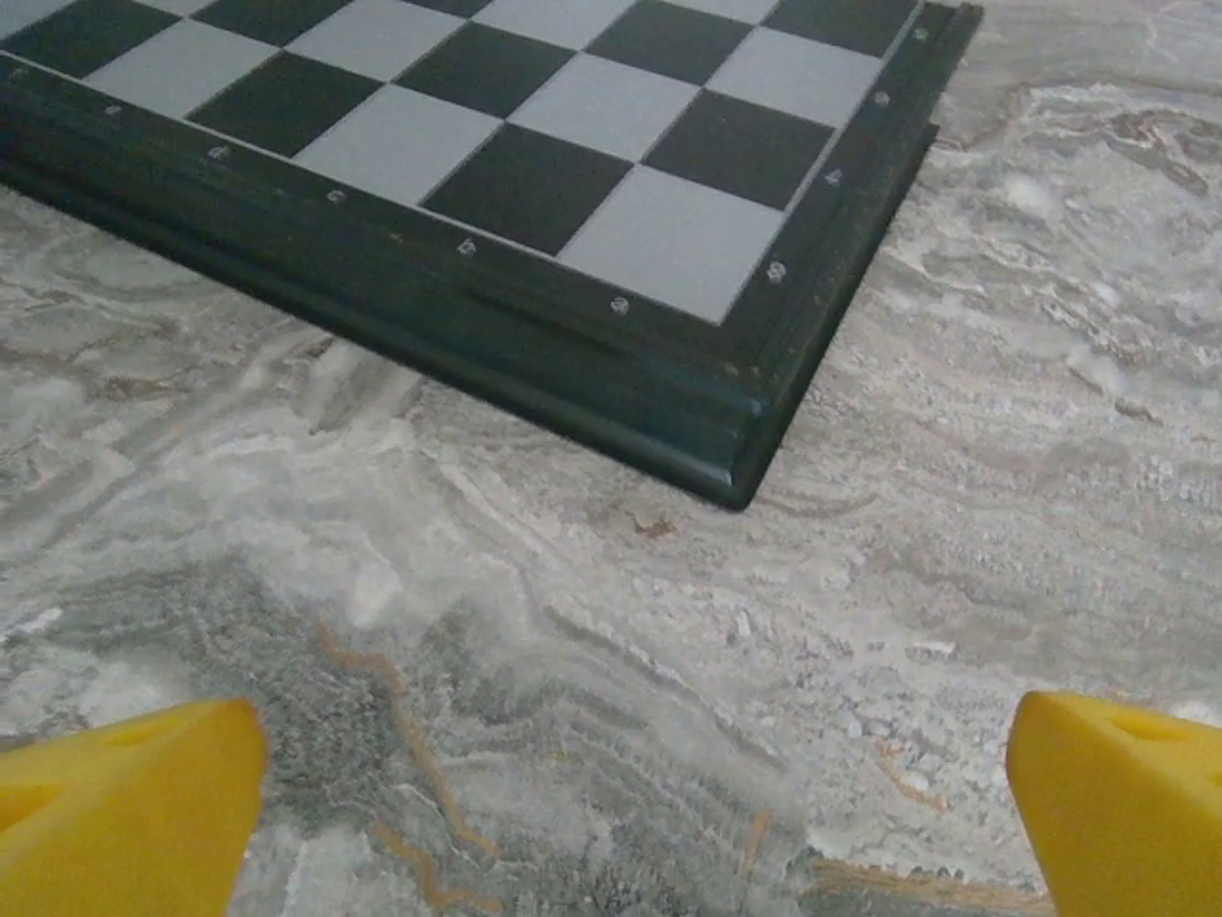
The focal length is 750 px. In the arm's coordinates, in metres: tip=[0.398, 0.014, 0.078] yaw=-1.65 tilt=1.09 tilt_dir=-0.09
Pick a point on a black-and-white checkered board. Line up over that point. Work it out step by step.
Black-and-white checkered board: at (535, 134)
Where the gripper would land: (628, 836)
Error right in the image ≈ -0.024 m
Error up in the image ≈ 0.160 m
Image right, in the arm's axes = (cos(yaw), sin(yaw)) = (cos(-1.65), sin(-1.65)) = (-0.079, -0.997)
Image up, in the arm's axes = (-sin(yaw), cos(yaw)) = (0.997, -0.079)
Move = error right × image right + error up × image up = -0.024 × (-0.079, -0.997) + 0.160 × (0.997, -0.079) = (0.161, 0.011) m
Target = tip + move = (0.398, 0.014) + (0.161, 0.011) = (0.559, 0.025) m
Distance to move = √(0.161² + 0.011²) = 0.161 m
Lined up before moving (within 0.02 m)? 0.161 ≥ 0.02, so no
